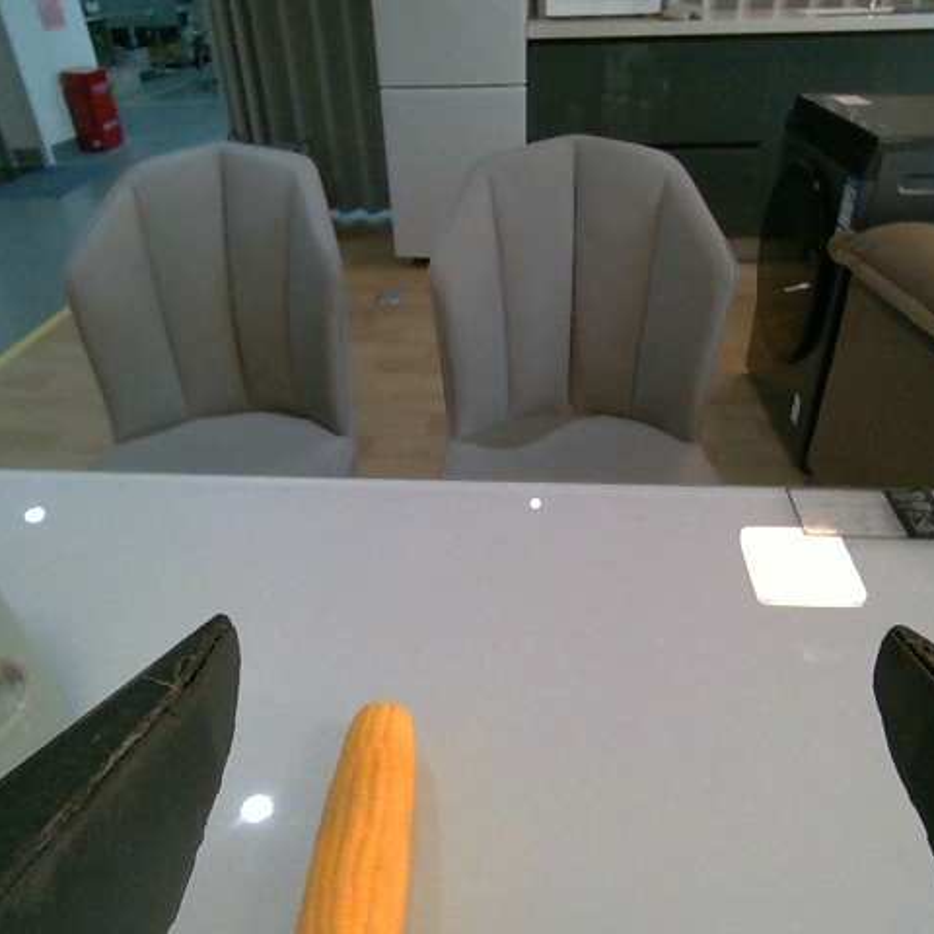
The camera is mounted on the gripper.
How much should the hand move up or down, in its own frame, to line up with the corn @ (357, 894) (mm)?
275mm down in the wrist view.
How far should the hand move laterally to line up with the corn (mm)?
Approximately 71mm to the left.
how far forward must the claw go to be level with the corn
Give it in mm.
135mm along the approach axis.
